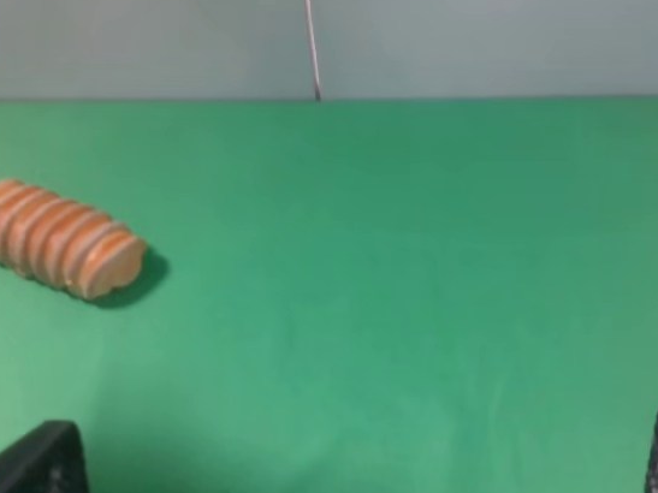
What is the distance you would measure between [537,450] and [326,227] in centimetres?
22.3

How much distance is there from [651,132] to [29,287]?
0.499 meters

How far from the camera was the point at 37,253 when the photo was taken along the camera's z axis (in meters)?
0.513

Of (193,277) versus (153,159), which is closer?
(193,277)

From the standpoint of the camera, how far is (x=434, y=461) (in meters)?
0.425

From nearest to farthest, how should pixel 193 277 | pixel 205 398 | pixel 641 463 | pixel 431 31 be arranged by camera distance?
pixel 641 463
pixel 205 398
pixel 193 277
pixel 431 31

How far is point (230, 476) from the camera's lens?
1.403ft

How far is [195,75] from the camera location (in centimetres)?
64.1

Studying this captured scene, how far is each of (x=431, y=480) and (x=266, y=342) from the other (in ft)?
0.468

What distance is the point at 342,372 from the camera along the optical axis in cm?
46.9

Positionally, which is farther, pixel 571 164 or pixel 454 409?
pixel 571 164

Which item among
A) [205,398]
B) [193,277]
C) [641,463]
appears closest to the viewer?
[641,463]

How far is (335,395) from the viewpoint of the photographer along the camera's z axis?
0.458m

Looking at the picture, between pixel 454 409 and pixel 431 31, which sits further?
pixel 431 31

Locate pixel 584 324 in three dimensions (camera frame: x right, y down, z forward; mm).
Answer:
(168, 51, 480)

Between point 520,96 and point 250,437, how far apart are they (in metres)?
0.376

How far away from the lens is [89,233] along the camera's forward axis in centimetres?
50.8

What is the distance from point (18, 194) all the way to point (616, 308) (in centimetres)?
43.2

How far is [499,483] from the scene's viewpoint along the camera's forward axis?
16.25 inches

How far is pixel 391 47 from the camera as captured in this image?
604 mm

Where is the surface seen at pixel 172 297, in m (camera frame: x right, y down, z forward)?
(-0.112, 0.037, 0.520)

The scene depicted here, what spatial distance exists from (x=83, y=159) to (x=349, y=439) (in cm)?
34.8

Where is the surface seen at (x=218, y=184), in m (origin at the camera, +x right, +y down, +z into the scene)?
(-0.090, -0.050, 0.592)
